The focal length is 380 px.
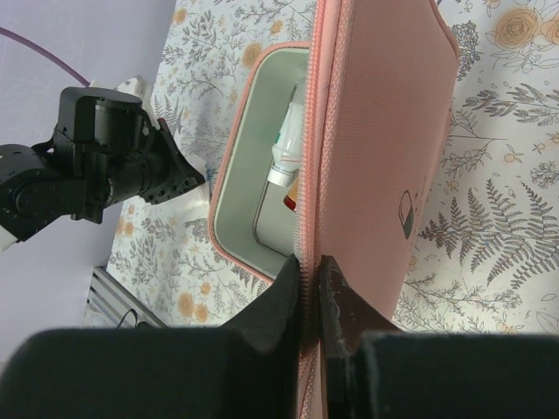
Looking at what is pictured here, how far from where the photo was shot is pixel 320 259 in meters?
0.131

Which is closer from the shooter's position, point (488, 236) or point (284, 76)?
point (488, 236)

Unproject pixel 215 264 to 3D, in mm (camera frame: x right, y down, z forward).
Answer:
(-96, 83, 587)

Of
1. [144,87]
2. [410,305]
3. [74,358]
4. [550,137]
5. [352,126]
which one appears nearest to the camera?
[74,358]

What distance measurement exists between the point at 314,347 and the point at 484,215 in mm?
299

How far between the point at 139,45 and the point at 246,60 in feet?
0.921

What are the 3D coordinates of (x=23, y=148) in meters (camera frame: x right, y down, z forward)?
(-0.242, -0.058, 0.381)

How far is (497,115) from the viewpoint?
349mm

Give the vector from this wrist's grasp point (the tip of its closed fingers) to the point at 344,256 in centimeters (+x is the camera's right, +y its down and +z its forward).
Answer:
(1.4, -0.1, 0.4)

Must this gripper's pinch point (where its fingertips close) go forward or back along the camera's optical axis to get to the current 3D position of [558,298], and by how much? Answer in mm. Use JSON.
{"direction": "forward", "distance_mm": 156}

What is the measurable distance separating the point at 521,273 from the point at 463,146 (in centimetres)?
13.5

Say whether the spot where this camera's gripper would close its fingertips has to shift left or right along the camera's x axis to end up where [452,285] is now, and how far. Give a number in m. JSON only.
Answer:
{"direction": "right", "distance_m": 0.160}

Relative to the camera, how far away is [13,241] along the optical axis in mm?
360

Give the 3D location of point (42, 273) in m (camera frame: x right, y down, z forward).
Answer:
(-0.447, 0.122, 0.754)

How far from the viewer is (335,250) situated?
0.473 ft

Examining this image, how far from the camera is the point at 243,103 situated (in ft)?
1.496

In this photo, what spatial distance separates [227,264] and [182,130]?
255 millimetres

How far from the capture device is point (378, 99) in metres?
0.150

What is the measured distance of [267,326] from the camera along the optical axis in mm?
78

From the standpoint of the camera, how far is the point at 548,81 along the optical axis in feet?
1.061

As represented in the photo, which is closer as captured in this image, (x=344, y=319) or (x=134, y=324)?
(x=344, y=319)

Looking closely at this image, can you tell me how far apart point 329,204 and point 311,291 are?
0.130 feet

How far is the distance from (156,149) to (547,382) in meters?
0.494

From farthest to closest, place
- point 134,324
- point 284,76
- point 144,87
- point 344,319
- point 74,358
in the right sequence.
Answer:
point 134,324 > point 144,87 > point 284,76 > point 344,319 > point 74,358

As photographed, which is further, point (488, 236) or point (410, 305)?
point (410, 305)

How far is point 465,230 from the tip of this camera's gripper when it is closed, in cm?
27.2

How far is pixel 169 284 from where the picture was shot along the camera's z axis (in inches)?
25.89
